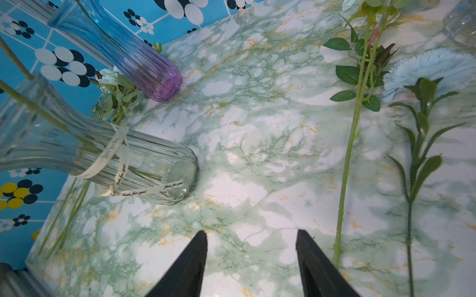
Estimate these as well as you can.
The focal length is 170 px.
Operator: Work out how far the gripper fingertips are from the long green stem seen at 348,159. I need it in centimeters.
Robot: 17.3cm.
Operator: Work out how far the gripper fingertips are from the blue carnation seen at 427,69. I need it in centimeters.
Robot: 23.0cm.
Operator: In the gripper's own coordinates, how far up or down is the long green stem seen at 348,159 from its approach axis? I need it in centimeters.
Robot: Down: 2.1cm.
